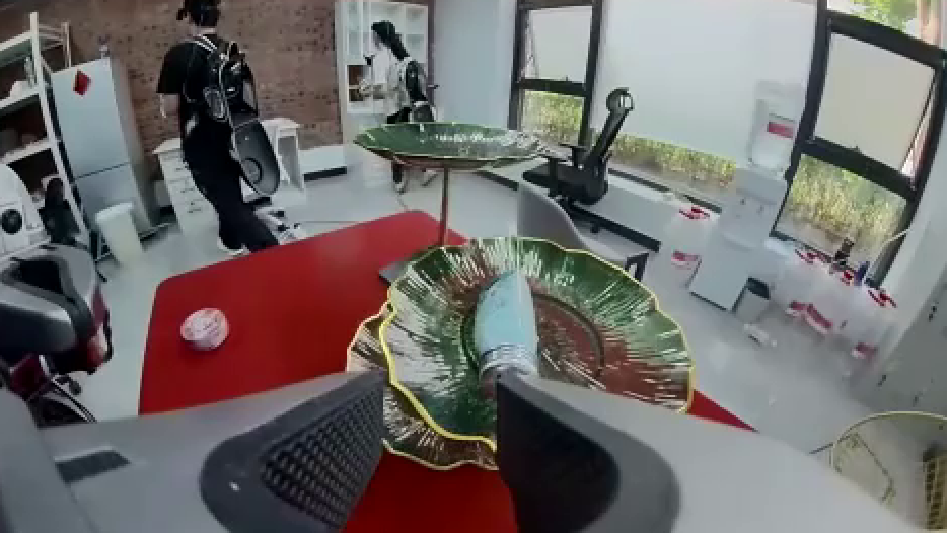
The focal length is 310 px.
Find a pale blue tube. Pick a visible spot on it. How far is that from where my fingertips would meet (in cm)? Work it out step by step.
Where the fingertips would meet: at (424, 374), depth: about 10.7 cm
Pale blue tube: at (501, 325), depth: about 17.7 cm
Ahead = object depth - fingertip depth = 17.7 - 10.7 = 7.0 cm
Right of the fingertips: about 4.2 cm
Down from the fingertips: about 0.4 cm
Straight-line distance = sqrt(ahead^2 + right^2 + down^2) = sqrt(7.0^2 + 4.2^2 + 0.4^2) = 8.2 cm
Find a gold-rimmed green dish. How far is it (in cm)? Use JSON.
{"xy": [617, 317], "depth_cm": 21.0}
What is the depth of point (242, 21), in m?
2.344
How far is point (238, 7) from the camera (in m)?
2.260
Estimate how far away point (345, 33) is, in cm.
274.8
